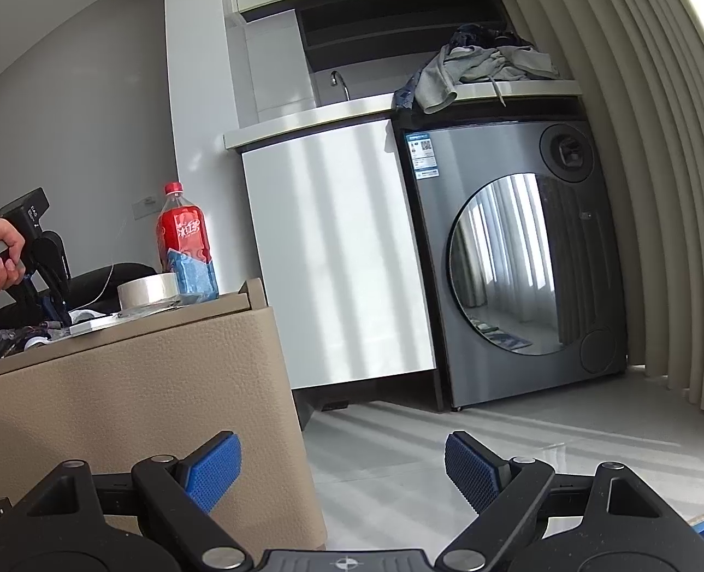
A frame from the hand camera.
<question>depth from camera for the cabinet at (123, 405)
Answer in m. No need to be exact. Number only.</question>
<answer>0.18</answer>
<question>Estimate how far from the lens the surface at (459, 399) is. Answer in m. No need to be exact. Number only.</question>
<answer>1.08</answer>
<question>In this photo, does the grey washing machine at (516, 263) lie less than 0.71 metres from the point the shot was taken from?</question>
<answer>nope</answer>
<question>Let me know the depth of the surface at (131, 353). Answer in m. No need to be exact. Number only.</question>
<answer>0.19</answer>
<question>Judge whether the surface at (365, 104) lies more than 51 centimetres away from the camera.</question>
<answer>yep</answer>
